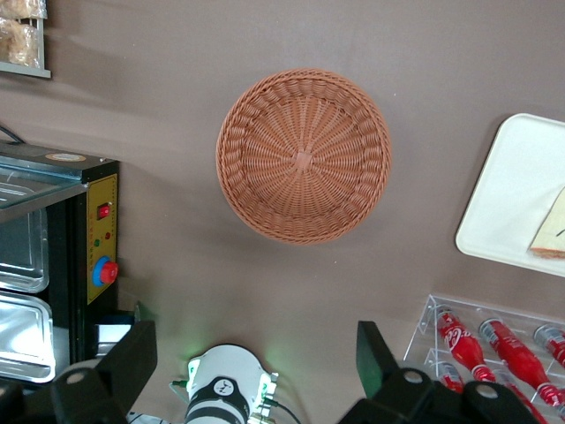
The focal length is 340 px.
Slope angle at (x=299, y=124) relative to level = 1 deg
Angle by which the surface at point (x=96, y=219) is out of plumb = 1 deg
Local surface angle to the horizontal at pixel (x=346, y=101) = 55 deg
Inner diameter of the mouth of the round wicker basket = 0.28 m
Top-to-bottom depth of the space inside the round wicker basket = 0.05 m
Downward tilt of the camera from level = 73 deg
